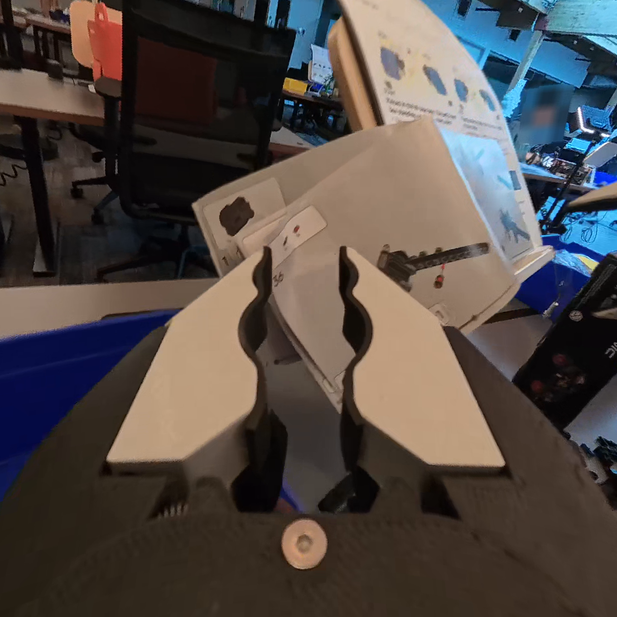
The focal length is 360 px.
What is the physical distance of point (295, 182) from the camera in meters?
0.23

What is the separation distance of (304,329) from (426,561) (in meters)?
0.17

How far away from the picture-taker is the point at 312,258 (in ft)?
0.73

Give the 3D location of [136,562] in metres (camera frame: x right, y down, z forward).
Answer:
(-0.022, 0.032, 0.049)

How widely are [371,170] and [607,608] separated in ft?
0.71

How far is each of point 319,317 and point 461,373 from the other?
0.472ft

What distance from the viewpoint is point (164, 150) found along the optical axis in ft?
3.85

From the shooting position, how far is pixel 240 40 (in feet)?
3.16

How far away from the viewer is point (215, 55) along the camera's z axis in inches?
38.00

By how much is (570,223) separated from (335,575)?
5.13 metres

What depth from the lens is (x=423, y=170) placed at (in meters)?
0.23

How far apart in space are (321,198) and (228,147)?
117.2 centimetres

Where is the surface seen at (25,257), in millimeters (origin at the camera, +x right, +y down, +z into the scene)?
(-1265, -239, 1617)

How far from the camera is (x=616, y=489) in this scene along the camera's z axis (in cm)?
37.8

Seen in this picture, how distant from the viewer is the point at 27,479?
0.06 metres

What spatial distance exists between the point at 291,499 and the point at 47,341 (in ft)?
0.60

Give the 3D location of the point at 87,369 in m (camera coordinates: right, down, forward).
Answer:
(-0.158, 0.042, 0.263)

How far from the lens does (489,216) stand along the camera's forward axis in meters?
0.32
